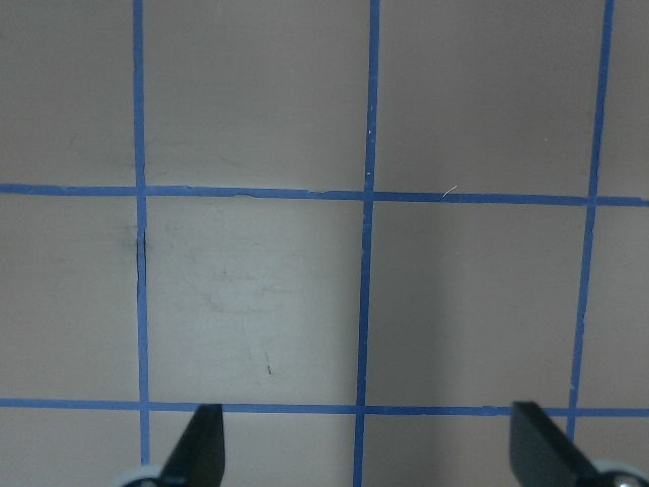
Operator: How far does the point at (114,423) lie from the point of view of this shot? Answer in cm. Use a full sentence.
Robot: From the viewpoint of this photo, the point at (114,423) is 52.1cm away.
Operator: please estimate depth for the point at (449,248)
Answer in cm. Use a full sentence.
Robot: Along the camera's viewing axis, the point at (449,248) is 50.7cm out.
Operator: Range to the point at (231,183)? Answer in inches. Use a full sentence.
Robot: Relative to the camera, the point at (231,183) sits at a depth of 19.5in.
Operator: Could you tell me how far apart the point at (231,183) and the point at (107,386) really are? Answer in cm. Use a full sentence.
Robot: distance from the point at (231,183) to the point at (107,386) is roughly 26.3cm
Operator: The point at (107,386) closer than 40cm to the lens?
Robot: no
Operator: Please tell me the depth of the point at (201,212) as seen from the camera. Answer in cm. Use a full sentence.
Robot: Seen from the camera, the point at (201,212) lies at a depth of 49.8cm.
